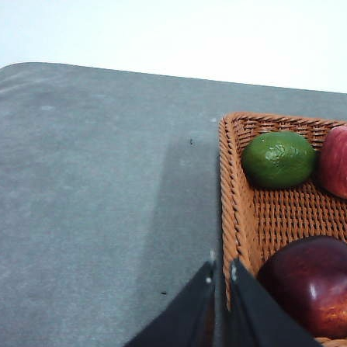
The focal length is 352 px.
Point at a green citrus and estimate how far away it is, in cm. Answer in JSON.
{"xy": [279, 159], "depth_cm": 33.7}
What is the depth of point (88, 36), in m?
0.67
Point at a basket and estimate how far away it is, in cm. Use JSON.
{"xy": [235, 195], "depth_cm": 25.8}
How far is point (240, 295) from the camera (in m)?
0.10
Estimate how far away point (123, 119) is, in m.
0.51
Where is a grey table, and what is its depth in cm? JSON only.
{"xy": [77, 195], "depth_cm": 34.4}
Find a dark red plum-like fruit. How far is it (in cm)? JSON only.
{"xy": [318, 283], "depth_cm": 19.2}
